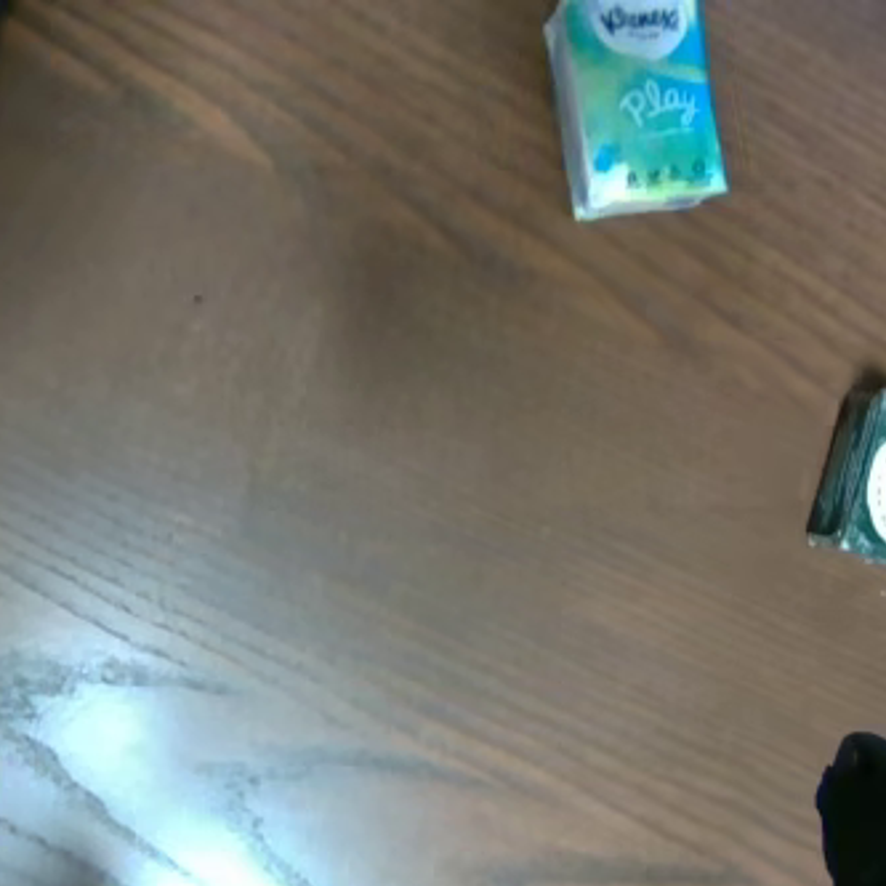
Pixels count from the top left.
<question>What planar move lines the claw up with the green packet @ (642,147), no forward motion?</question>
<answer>right by 8.5 centimetres and up by 4.5 centimetres</answer>
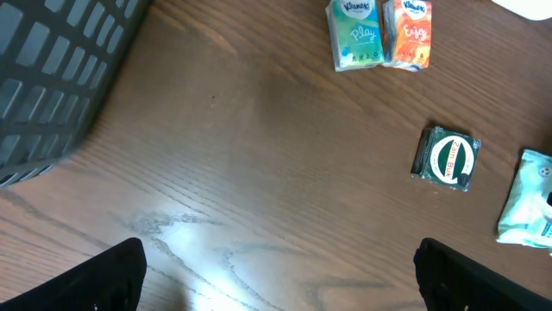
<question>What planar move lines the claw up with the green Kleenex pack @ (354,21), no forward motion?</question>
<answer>right by 8.1 centimetres and up by 7.1 centimetres</answer>
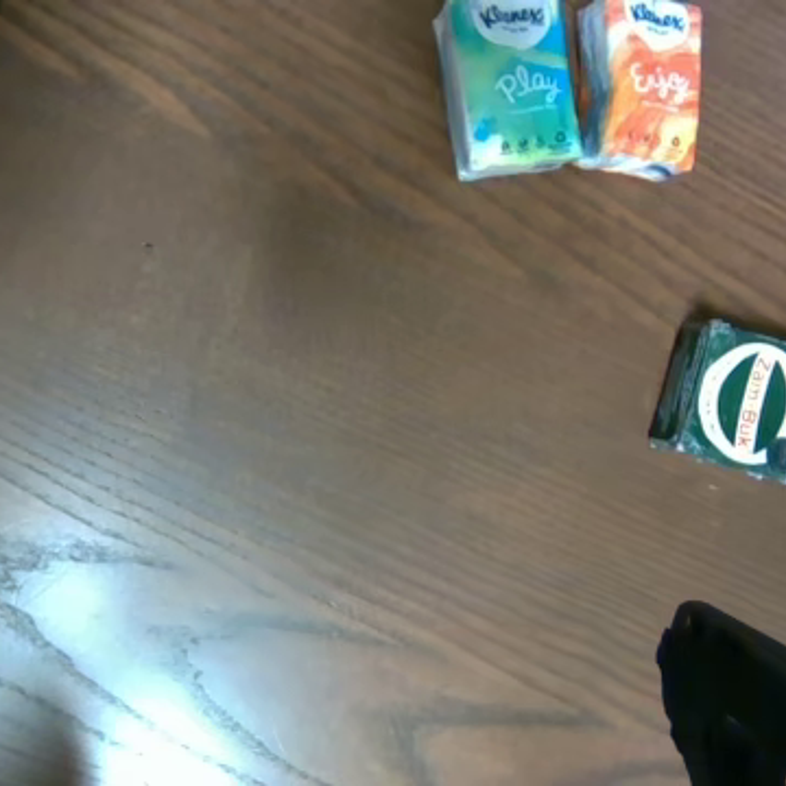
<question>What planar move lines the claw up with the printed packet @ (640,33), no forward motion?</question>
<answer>right by 14.1 centimetres and up by 7.9 centimetres</answer>
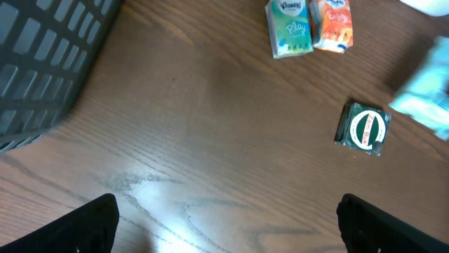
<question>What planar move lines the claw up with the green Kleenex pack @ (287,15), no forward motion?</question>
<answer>right by 8.2 centimetres and up by 7.3 centimetres</answer>
